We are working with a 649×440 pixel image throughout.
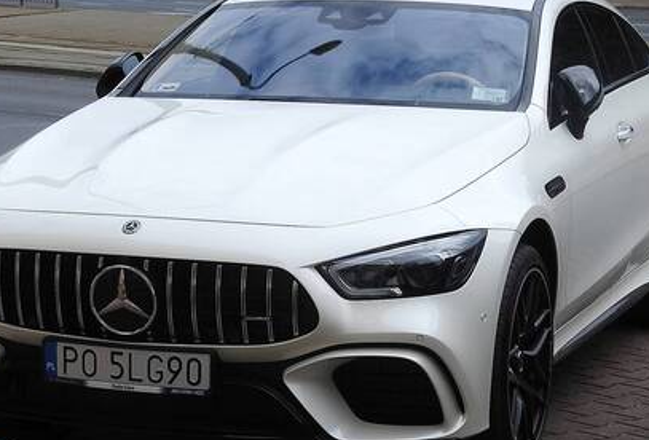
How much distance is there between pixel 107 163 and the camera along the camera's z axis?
18.1 ft

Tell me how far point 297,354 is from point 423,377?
35cm

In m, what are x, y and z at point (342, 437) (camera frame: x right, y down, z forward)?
(0.05, 0.59, 4.97)

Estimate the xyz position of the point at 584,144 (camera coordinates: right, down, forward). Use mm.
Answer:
(900, -262, 6318)

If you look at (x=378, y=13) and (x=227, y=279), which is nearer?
(x=227, y=279)

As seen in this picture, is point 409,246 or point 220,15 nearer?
point 409,246

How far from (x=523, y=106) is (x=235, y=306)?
1.57 meters

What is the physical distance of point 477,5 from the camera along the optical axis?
6643 mm

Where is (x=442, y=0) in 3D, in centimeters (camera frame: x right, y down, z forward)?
(43, -80, 668)

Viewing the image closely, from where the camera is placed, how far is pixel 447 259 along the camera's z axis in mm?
5026

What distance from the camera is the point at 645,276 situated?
286 inches

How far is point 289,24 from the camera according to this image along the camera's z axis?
262 inches

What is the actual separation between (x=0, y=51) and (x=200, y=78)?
20629 mm

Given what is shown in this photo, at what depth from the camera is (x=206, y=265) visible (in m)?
4.94

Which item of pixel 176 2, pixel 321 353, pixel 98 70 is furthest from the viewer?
pixel 176 2

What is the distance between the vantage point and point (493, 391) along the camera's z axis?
5.18 meters

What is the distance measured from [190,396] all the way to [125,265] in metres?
0.40

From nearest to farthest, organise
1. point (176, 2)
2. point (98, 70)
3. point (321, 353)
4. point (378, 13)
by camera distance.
point (321, 353) → point (378, 13) → point (98, 70) → point (176, 2)

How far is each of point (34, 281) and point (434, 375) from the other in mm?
1148

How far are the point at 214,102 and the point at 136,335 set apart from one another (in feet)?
4.77

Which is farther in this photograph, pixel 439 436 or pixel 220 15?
pixel 220 15

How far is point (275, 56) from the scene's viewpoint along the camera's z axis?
6487mm

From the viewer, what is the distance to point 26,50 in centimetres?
2731
